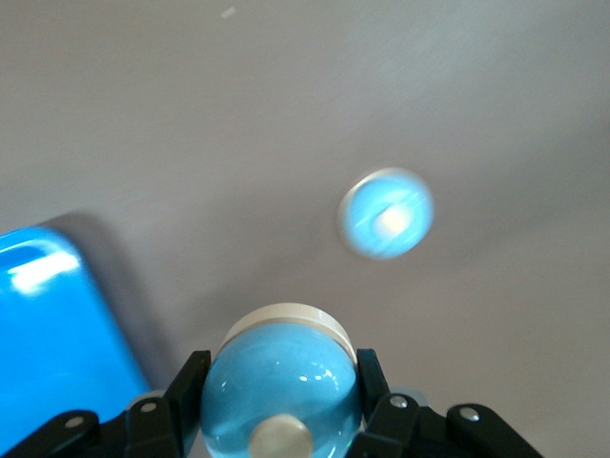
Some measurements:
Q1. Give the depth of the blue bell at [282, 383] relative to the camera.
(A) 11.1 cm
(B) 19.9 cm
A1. (A) 11.1 cm

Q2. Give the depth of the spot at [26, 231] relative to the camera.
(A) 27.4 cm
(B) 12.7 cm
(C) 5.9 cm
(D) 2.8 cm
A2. (A) 27.4 cm

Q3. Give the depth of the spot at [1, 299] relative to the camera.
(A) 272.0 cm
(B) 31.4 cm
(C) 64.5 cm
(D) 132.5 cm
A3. (B) 31.4 cm

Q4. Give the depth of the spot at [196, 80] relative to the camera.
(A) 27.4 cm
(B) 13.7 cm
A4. (A) 27.4 cm

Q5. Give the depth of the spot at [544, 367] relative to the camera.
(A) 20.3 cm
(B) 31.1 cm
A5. (B) 31.1 cm

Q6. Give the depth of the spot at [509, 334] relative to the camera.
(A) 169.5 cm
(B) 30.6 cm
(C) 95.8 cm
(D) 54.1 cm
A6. (B) 30.6 cm

